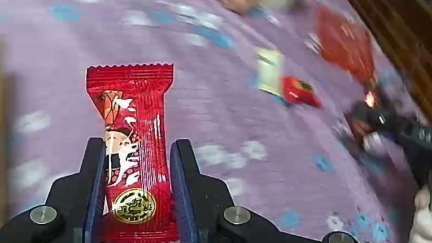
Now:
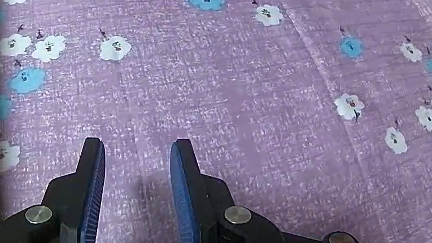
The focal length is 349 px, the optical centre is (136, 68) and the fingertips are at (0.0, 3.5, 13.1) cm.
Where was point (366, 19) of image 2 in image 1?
[307, 196]
